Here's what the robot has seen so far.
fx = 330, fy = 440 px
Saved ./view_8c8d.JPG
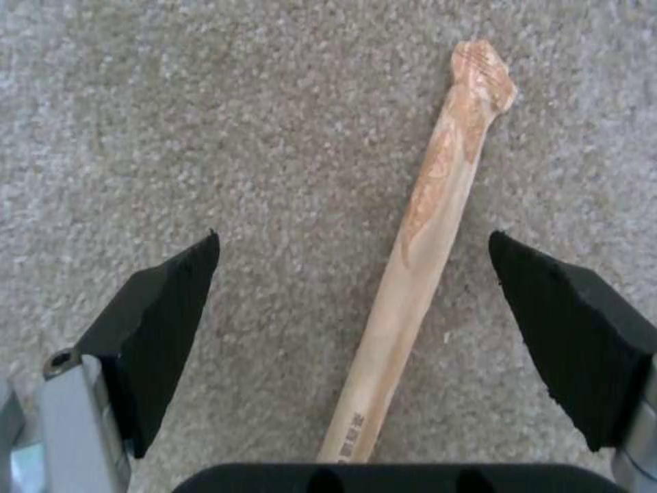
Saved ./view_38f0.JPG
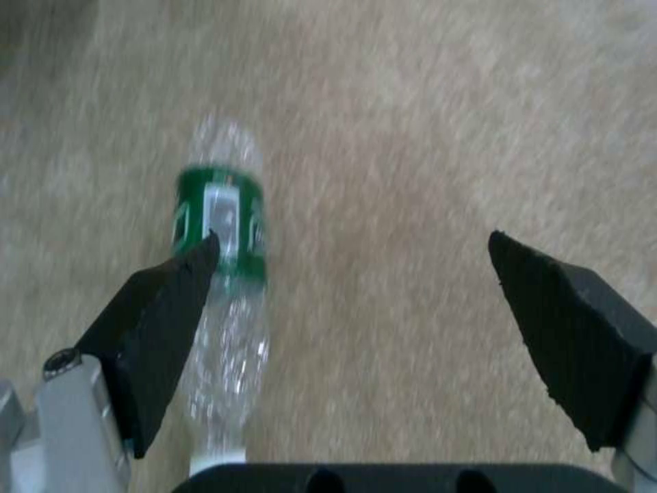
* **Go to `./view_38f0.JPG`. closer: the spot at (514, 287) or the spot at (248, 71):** spot at (514, 287)
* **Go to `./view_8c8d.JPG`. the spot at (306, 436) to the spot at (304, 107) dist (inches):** 4
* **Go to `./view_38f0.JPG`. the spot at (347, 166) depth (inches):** 13
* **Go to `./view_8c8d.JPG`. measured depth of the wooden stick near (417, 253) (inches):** 4
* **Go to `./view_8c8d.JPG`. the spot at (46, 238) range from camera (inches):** 5
